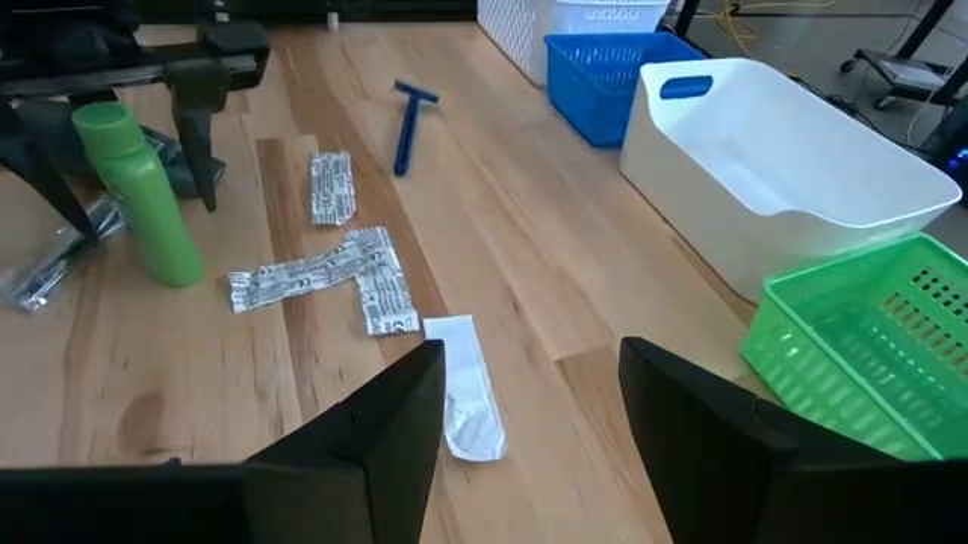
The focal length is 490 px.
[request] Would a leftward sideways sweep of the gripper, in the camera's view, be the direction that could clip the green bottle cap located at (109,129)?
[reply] yes
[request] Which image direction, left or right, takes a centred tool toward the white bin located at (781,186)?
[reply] right
